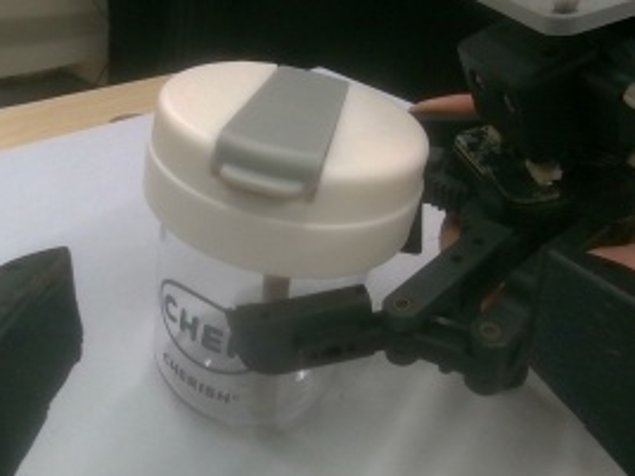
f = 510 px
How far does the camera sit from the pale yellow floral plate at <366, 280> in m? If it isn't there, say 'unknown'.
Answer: unknown
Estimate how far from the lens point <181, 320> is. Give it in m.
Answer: Roughly 0.158 m.
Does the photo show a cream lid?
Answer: Yes.
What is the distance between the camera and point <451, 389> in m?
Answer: Roughly 0.234 m.
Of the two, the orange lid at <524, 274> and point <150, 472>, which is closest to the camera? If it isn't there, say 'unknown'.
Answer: unknown
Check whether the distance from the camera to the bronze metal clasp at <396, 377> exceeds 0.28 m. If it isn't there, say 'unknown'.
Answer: unknown
